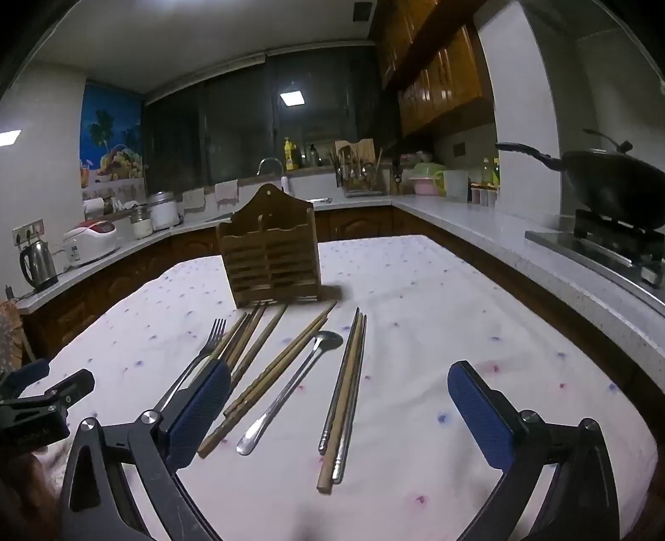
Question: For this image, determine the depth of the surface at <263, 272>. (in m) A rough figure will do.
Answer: 0.38

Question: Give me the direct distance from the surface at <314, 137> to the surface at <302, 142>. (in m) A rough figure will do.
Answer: 0.11

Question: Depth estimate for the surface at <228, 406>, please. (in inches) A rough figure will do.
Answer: 8

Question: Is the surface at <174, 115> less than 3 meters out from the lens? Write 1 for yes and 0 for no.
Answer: 1

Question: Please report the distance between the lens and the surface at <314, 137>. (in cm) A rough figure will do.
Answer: 192

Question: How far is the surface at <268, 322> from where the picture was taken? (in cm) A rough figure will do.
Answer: 34

